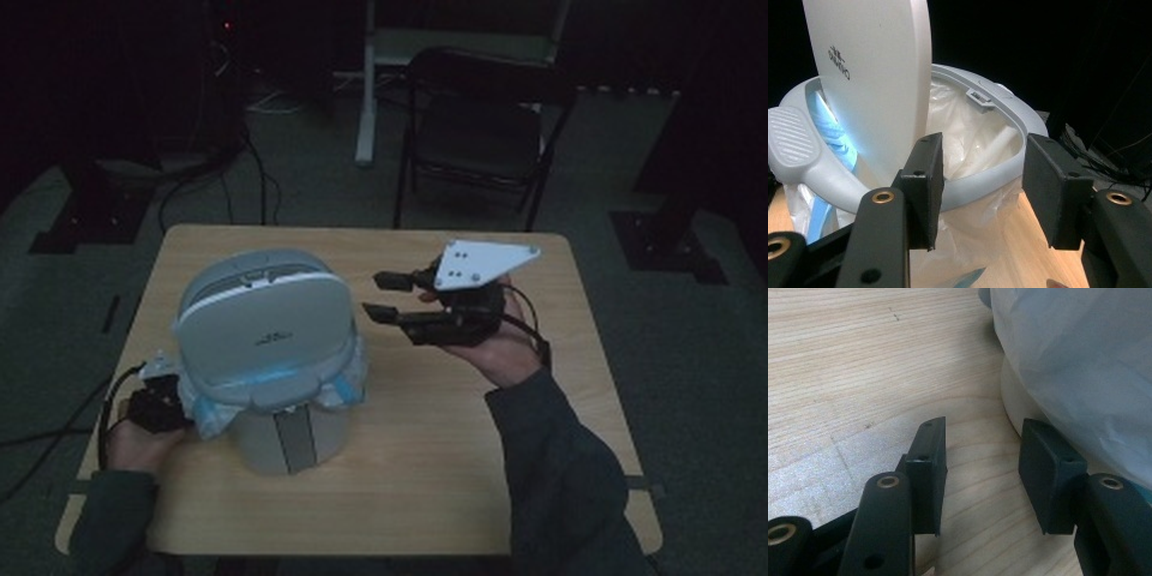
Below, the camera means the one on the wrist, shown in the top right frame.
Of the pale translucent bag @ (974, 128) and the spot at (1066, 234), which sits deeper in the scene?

the pale translucent bag @ (974, 128)

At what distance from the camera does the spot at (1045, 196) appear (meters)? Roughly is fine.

0.08 m

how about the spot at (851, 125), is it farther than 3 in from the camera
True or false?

true

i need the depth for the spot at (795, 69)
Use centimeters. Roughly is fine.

120 cm

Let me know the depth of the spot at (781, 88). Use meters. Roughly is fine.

1.25 m

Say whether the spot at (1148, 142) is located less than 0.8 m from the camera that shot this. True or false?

false

